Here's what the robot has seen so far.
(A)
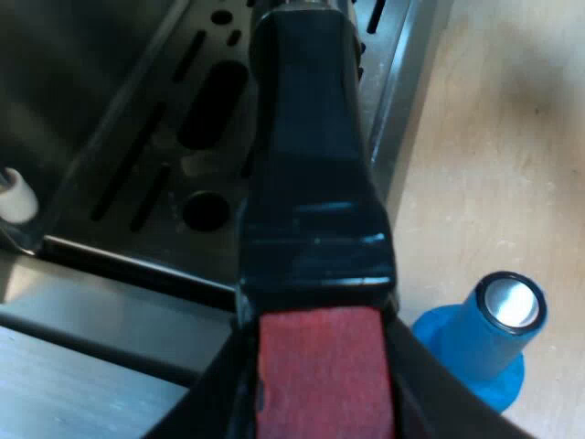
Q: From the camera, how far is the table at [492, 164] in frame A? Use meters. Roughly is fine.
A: The table at [492, 164] in frame A is at a depth of 0.31 m.
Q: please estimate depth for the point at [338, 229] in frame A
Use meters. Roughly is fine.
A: The point at [338, 229] in frame A sits 0.09 m from the camera.
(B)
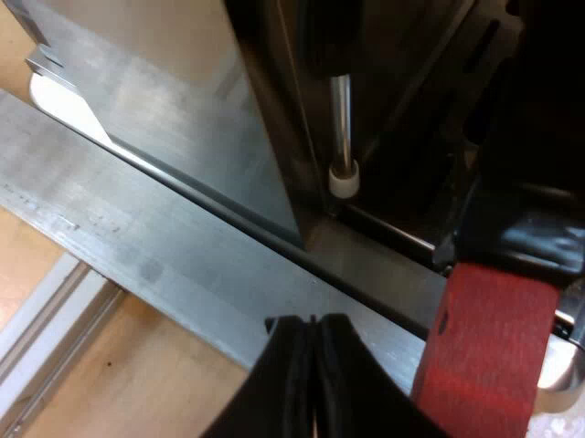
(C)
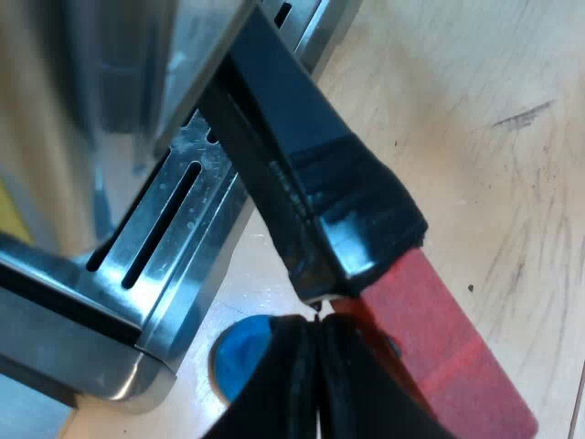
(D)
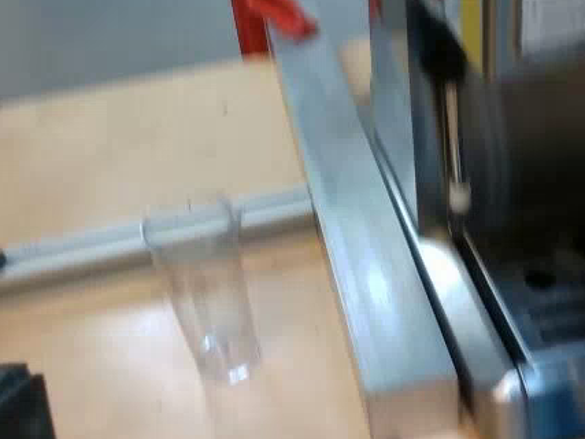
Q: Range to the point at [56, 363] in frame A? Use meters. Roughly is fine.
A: The distance between the camera and the point at [56, 363] in frame A comes out to 0.19 m.
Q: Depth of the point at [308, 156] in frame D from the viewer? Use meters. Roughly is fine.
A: The image puts the point at [308, 156] in frame D at a depth of 0.61 m.
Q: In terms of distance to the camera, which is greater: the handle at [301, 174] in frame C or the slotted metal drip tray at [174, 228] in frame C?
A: Between the handle at [301, 174] in frame C and the slotted metal drip tray at [174, 228] in frame C, the more distant from the lens is the slotted metal drip tray.
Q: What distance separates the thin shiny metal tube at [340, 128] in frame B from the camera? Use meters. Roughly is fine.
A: The distance between the lens and the thin shiny metal tube at [340, 128] in frame B is 0.18 m.
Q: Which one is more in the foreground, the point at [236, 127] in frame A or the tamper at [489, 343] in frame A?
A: Of the point at [236, 127] in frame A and the tamper at [489, 343] in frame A, the lower depth value goes to the tamper at [489, 343] in frame A.
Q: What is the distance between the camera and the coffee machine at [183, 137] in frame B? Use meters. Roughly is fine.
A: Seen from the camera, the coffee machine at [183, 137] in frame B lies at a depth of 0.22 m.
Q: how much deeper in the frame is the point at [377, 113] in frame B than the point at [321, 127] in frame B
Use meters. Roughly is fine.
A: The range offset of the point at [377, 113] in frame B beyond the point at [321, 127] in frame B is 0.05 m.
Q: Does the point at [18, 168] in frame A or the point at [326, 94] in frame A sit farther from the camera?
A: Ranking the point at [18, 168] in frame A and the point at [326, 94] in frame A by depth, the farther comes out as the point at [18, 168] in frame A.
